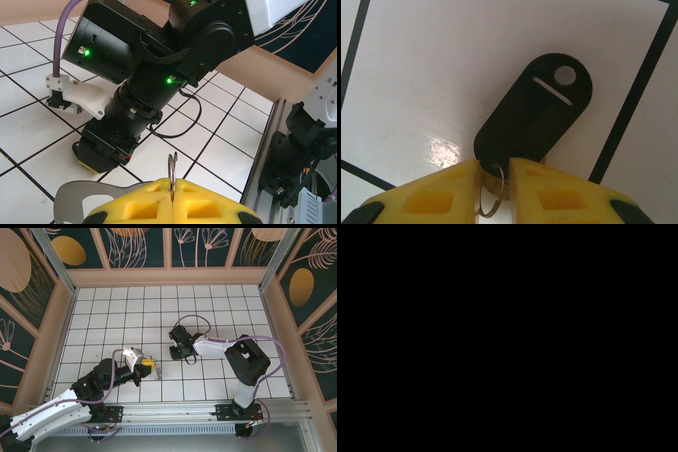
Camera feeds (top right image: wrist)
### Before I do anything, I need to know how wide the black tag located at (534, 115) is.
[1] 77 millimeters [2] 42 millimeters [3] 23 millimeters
[3] 23 millimeters

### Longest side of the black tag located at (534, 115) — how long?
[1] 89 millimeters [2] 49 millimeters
[2] 49 millimeters

